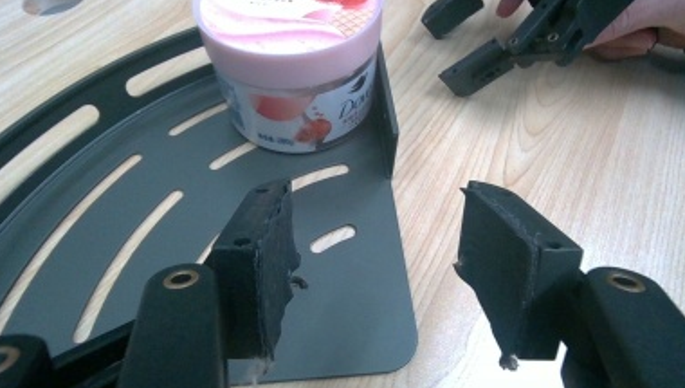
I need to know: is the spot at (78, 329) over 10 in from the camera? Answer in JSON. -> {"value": false}
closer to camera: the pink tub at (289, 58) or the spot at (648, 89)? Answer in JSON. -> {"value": "pink tub at (289, 58)"}
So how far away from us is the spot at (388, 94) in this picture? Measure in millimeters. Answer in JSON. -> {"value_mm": 206}
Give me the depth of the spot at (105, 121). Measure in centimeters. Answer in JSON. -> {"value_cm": 23.6}
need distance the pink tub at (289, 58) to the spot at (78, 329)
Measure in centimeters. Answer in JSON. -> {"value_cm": 15.7}
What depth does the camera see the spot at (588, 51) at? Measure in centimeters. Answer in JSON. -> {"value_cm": 29.1}
